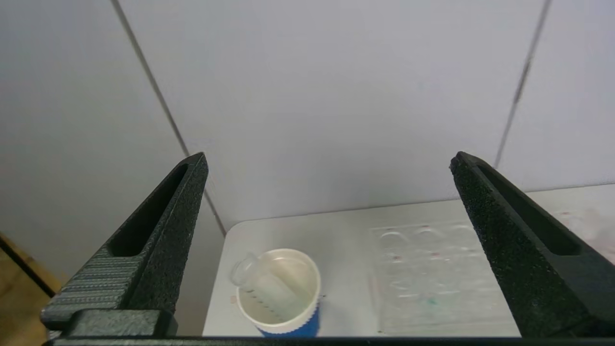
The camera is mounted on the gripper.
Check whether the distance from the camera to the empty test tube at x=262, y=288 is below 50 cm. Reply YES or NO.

YES

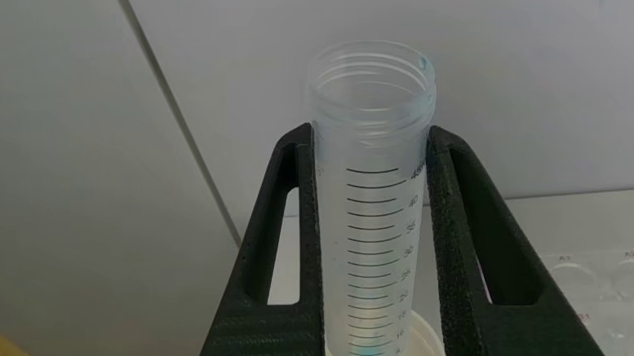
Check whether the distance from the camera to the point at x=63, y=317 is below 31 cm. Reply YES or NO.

NO

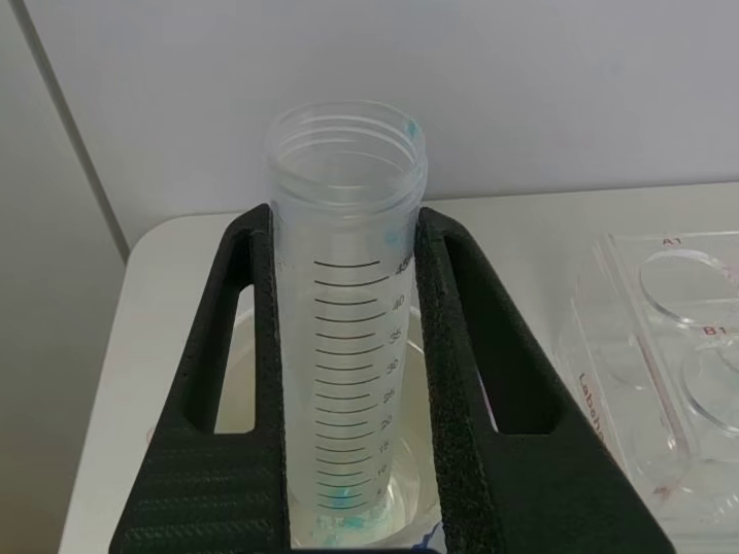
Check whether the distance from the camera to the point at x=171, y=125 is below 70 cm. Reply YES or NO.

YES

